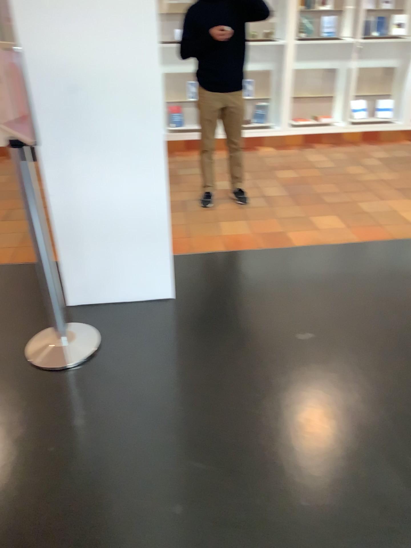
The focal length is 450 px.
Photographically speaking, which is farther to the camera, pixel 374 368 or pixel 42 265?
pixel 374 368

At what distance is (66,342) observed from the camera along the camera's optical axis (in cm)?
224

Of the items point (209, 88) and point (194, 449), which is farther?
point (209, 88)

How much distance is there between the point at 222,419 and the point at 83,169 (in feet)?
4.43

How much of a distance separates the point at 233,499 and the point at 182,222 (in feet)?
7.84

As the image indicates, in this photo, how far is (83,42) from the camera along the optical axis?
196 cm

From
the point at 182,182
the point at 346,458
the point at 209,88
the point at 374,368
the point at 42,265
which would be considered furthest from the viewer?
the point at 182,182

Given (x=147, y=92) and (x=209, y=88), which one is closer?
(x=147, y=92)

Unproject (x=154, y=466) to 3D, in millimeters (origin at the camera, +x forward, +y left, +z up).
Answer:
(1662, 185, -729)

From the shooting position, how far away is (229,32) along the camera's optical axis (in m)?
3.21

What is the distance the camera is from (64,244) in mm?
2420

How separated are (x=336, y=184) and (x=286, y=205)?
781 millimetres

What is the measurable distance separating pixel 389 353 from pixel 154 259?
131cm

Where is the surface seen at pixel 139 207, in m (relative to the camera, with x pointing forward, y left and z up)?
(2.36, 0.34, 0.31)

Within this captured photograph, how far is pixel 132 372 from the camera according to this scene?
2105mm

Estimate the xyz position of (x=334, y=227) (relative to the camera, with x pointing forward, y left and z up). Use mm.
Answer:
(3510, -1002, 319)

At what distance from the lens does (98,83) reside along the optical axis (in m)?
2.05

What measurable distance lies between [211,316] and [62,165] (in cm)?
110

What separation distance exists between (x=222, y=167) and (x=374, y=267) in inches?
88.2

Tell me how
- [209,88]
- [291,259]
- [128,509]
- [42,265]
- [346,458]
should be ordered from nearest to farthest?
1. [128,509]
2. [346,458]
3. [42,265]
4. [291,259]
5. [209,88]

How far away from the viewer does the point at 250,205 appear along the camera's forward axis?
12.8ft

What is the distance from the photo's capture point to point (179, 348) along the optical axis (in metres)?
2.26

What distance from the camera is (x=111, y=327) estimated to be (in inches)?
95.8
